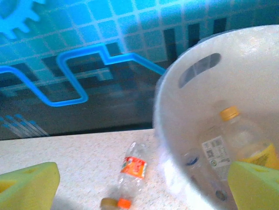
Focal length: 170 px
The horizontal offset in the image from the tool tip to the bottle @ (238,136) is 18.8 cm to the right.
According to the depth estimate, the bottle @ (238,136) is 33.0 cm from the camera.
